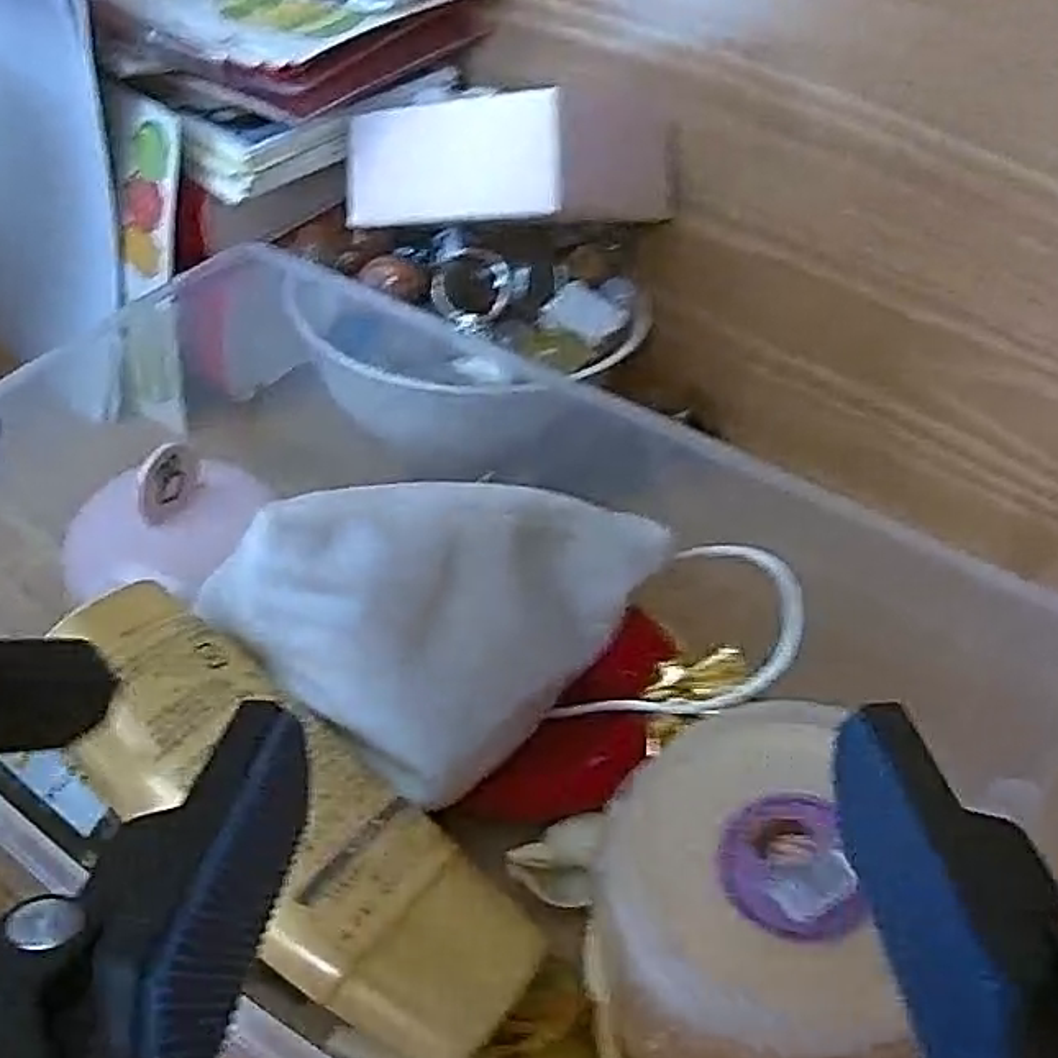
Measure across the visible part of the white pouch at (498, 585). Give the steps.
Actual size ≈ 5.8 cm
Edge pixels: (498, 484), (498, 761)
Size in the image = 761 − 484 = 277 px
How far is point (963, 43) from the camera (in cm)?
24.5
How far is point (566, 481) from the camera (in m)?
0.249
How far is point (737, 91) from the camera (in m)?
0.288
